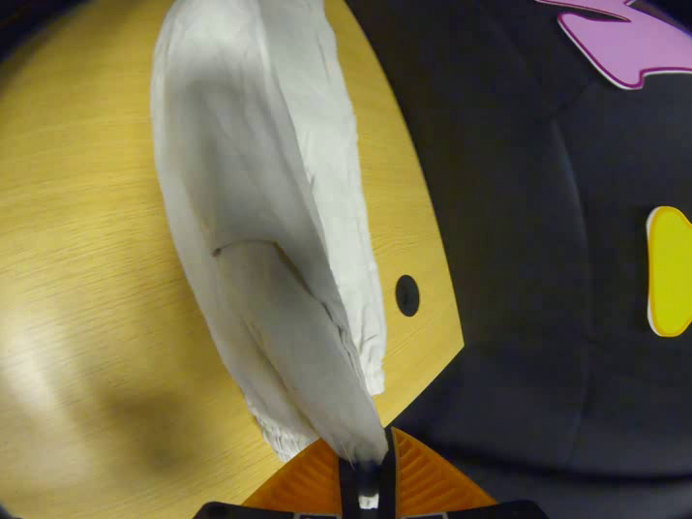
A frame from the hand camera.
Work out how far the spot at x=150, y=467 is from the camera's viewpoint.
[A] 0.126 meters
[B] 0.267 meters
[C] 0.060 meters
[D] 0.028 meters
A
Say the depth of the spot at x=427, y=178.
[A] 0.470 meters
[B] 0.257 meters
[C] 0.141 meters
A
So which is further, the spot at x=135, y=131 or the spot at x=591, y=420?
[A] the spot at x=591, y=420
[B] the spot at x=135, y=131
A
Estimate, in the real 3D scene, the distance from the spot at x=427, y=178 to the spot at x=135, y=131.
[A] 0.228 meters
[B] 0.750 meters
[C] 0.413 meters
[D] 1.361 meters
C
